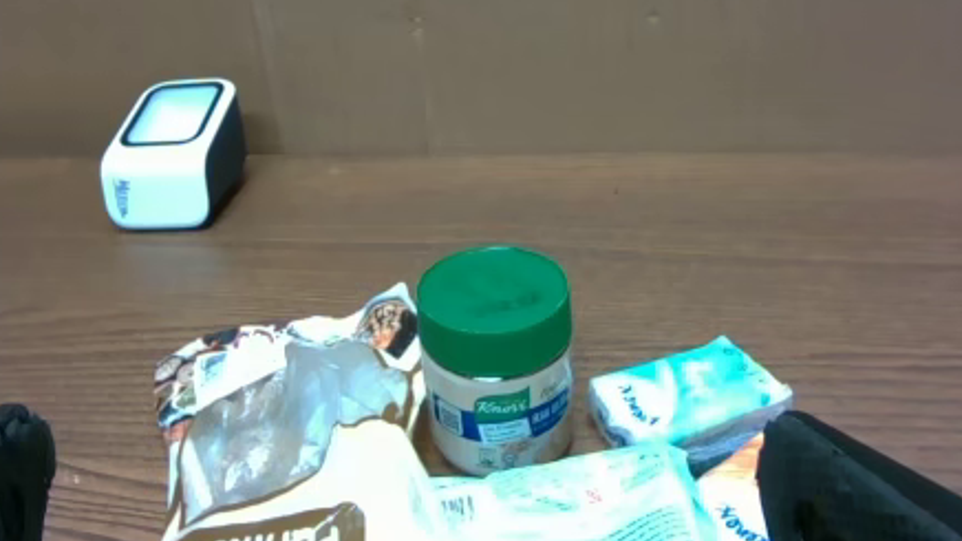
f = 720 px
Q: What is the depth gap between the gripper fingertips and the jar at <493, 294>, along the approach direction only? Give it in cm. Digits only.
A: 18.1
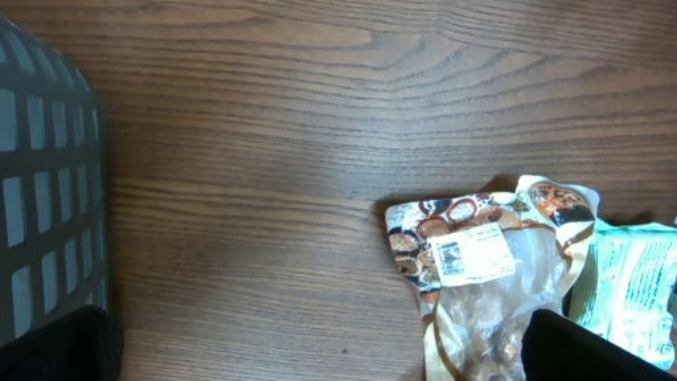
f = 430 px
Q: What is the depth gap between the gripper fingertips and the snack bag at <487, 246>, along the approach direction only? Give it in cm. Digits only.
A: 16.6
